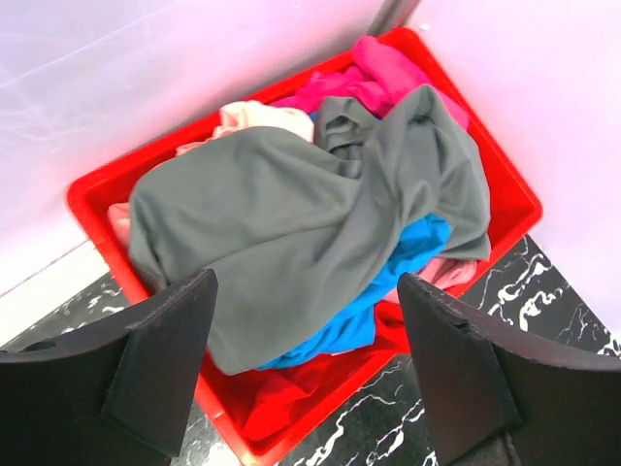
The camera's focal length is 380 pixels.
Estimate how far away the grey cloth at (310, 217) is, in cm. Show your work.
Physical span ≈ 15.2 cm
Opposite edges: (267, 127), (350, 301)
Span in pixels = √((350 - 267)² + (301 - 127)²) = 193 px
Depth = focal length × physical span / span in pixels = 380 × 15.2 / 193 = 29.9 cm
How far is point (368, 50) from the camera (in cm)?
42.0
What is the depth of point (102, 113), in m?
0.269
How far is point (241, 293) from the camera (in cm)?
29.4
